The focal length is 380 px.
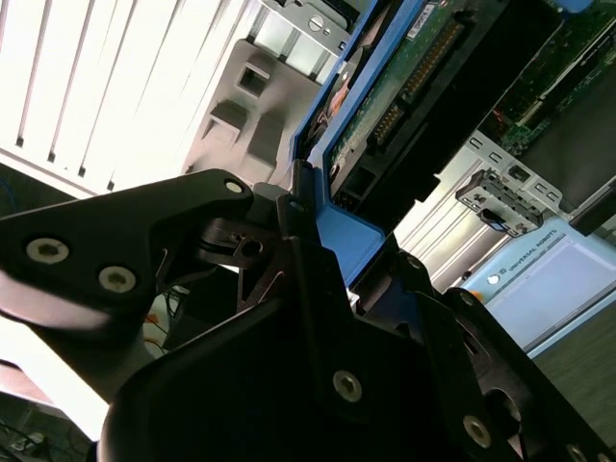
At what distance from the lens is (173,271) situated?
0.327 ft

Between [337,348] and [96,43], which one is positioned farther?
[96,43]

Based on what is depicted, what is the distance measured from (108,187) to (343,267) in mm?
486

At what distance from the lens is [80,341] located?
0.067 metres

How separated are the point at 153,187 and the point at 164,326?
1.656 m

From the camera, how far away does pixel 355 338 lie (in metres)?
0.078

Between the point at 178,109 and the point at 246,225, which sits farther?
the point at 178,109

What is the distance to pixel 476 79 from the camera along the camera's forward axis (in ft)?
0.366

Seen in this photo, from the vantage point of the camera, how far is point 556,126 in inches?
17.04

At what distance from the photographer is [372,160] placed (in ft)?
0.423

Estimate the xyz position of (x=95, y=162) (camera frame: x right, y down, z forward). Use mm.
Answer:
(-281, -88, 502)

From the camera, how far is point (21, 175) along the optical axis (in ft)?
4.631

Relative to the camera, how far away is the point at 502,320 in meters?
0.599

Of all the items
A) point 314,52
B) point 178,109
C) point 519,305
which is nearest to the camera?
point 314,52

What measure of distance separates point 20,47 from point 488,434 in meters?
0.562

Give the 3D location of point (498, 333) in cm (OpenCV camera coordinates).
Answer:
(5.7, 3.1, 11.3)

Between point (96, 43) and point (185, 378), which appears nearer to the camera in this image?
point (185, 378)

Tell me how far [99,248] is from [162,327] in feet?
5.511

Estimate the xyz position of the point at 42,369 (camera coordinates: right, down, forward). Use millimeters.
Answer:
(-48, 25, 68)

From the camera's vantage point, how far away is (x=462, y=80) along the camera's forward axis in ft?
0.368

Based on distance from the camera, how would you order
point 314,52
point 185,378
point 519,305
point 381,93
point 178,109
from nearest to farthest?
1. point 185,378
2. point 381,93
3. point 314,52
4. point 178,109
5. point 519,305

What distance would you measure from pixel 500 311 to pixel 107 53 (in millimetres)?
640

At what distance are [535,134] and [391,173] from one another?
1.357 feet
